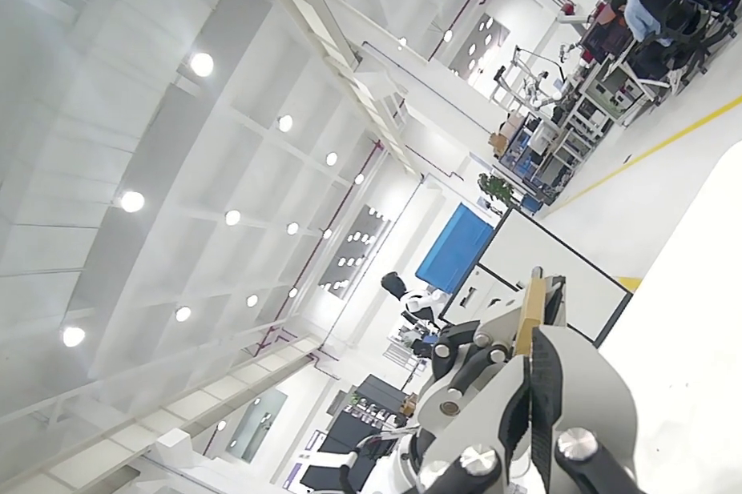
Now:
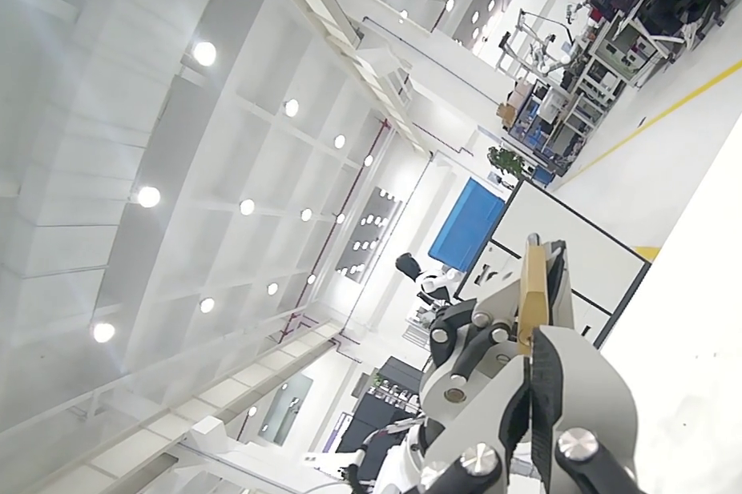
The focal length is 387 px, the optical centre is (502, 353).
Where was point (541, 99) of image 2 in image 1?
[532, 131]
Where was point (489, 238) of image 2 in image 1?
[477, 262]
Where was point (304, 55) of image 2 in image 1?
[301, 73]
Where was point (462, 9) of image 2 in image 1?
[460, 41]
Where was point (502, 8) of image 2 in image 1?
[498, 43]
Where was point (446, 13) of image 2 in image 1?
[444, 43]
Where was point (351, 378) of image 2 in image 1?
[327, 395]
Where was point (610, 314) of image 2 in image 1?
[592, 341]
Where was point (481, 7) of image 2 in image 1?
[478, 40]
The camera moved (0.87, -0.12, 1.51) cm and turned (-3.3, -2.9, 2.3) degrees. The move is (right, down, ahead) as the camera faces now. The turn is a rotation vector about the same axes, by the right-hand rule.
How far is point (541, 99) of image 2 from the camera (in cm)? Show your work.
Match in image 1: (532, 131)
Lens distortion: small
With the camera's turn undone = (532, 131) rotated by (3.3, 2.9, -2.3) degrees = (543, 98)
Parallax in x = 543 - 541 = 2 px, too small to triangulate
Depth ~ 501.0 cm
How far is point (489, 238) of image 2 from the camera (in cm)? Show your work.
Match in image 1: (477, 262)
Lens distortion: small
With the camera's turn undone = (477, 262) rotated by (3.3, 2.9, -2.3) degrees = (492, 239)
Parallax in x = 492 - 489 = 3 px, too small to triangulate
Depth ~ 195.3 cm
